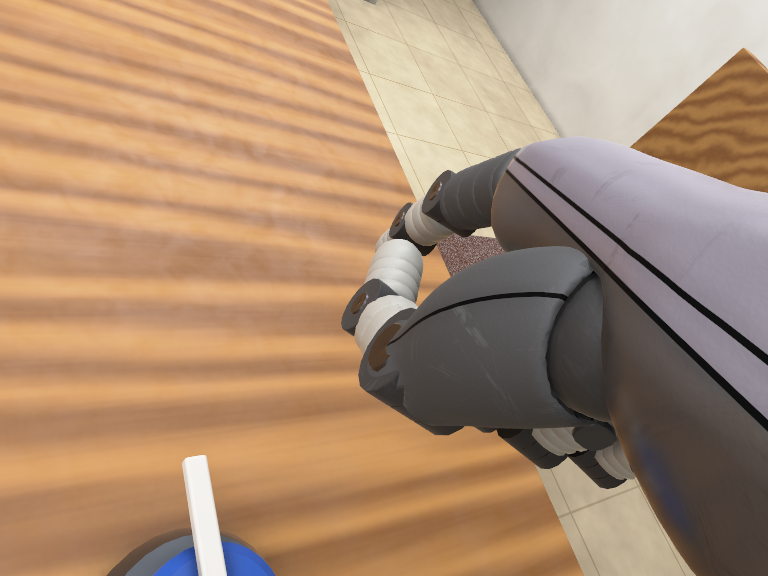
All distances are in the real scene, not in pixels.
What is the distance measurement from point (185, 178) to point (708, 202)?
49.7cm

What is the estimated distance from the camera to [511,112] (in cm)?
320.2

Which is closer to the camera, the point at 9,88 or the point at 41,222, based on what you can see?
the point at 41,222

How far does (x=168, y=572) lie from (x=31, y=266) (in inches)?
9.48

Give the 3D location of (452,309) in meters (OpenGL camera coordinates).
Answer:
(0.011, -0.004, -0.089)

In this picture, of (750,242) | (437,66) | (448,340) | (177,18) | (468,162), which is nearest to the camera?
(750,242)

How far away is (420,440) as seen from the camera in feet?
1.56

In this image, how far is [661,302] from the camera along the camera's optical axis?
0.06 metres

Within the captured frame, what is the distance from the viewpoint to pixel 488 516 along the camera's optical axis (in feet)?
1.54

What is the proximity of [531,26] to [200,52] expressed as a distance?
354.5cm

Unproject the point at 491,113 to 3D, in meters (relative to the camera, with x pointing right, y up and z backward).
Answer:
(0.603, 0.978, -3.032)

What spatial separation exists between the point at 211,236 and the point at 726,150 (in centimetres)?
97.5

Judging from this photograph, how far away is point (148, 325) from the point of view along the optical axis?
1.317ft

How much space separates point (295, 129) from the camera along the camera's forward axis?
2.082ft

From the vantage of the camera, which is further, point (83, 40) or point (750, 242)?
point (83, 40)

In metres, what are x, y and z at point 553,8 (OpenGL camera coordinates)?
(1.090, 1.797, -3.478)

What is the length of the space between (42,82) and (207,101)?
15.3cm

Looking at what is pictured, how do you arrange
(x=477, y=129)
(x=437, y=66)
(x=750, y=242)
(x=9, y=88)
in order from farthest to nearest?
(x=437, y=66) > (x=477, y=129) > (x=9, y=88) > (x=750, y=242)

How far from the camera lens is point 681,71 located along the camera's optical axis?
2.83m

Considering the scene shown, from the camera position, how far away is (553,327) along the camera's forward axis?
0.253 ft

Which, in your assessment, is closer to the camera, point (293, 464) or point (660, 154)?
point (293, 464)

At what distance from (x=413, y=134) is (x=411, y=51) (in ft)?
2.55

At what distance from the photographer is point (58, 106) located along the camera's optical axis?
0.47m
